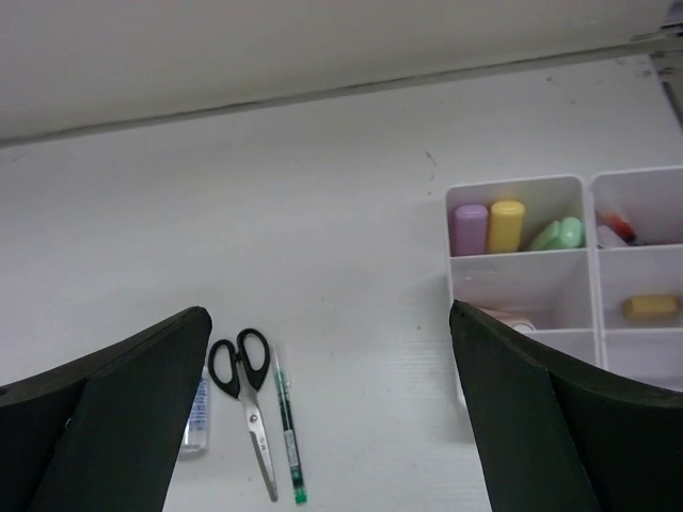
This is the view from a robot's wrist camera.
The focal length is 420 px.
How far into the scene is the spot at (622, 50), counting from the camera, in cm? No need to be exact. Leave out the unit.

51

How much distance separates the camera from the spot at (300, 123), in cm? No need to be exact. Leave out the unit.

55

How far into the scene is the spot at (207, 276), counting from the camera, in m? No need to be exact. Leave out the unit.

0.47

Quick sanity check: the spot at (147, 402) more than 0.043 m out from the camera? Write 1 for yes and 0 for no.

1

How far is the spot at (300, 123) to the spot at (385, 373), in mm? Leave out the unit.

341

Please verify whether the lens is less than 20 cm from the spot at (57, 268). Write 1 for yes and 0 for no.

0

